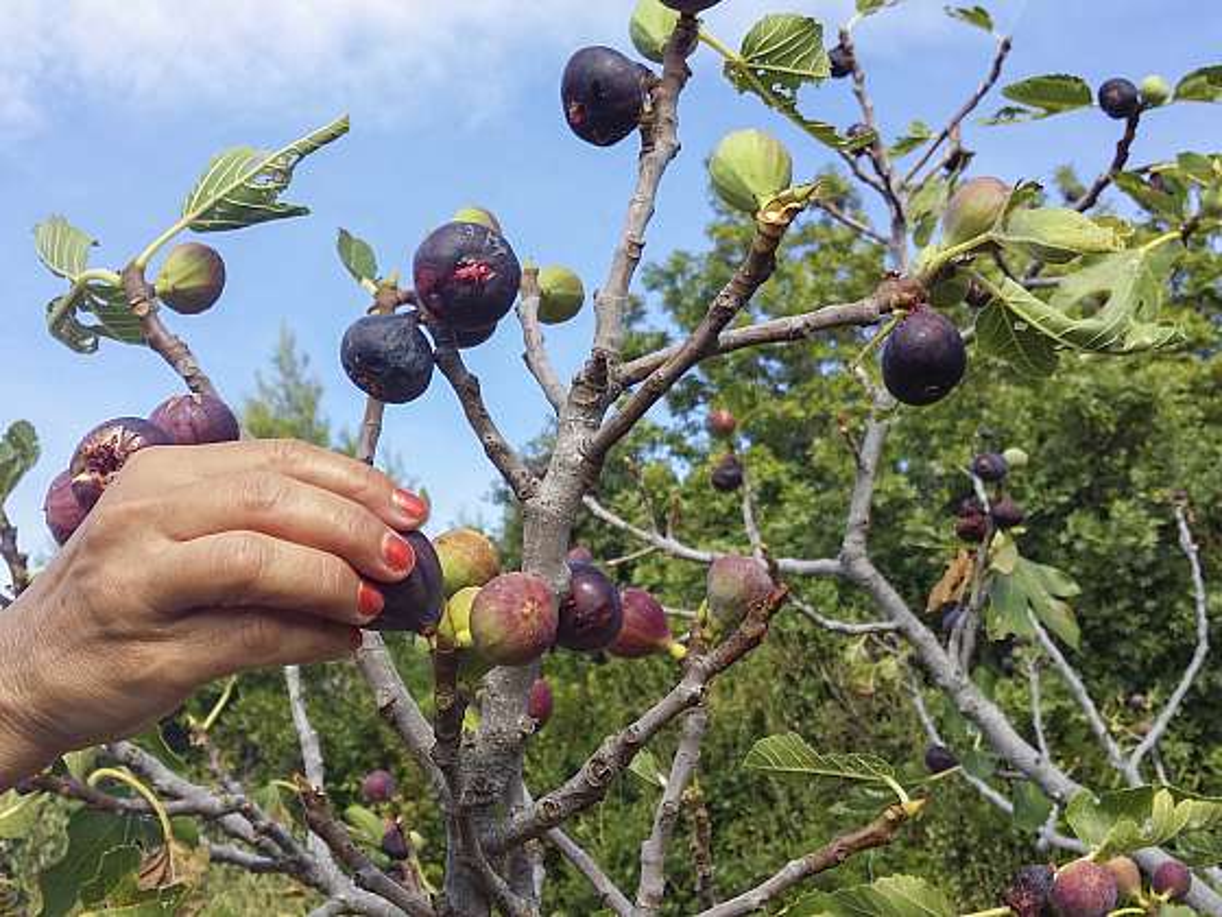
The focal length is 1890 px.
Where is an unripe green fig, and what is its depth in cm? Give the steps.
Pixel: (751, 169)
Edge pixels: (714, 184), (788, 153)
Apparent size = sqrt((788 - 714)**2 + (184 - 153)**2) = 80 px
Real size ~ 3.4 cm
Depth = focal length * real size / apparent size = 1890 * 3.4 / 80 = 80.3 cm
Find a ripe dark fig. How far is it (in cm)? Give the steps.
Pixel: (465, 276)
Edge pixels: (433, 232), (498, 319)
Apparent size = sqrt((498 - 433)**2 + (319 - 232)**2) = 109 px
Real size ~ 4.5 cm
Depth = focal length * real size / apparent size = 1890 * 4.5 / 109 = 78.0 cm
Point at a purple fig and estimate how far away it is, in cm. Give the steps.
Pixel: (110, 455)
Edge pixels: (73, 487), (147, 422)
Apparent size = sqrt((147 - 73)**2 + (487 - 422)**2) = 98 px
Real size ~ 3.9 cm
Depth = focal length * real size / apparent size = 1890 * 3.9 / 98 = 75.2 cm
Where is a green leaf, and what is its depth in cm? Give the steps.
Pixel: (252, 184)
Edge pixels: (188, 221), (348, 127)
Apparent size = sqrt((348 - 188)**2 + (221 - 127)**2) = 186 px
Real size ~ 8.3 cm
Depth = focal length * real size / apparent size = 1890 * 8.3 / 186 = 84.3 cm
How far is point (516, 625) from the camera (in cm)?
68.6
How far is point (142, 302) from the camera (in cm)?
87.6
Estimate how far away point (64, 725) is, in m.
0.695
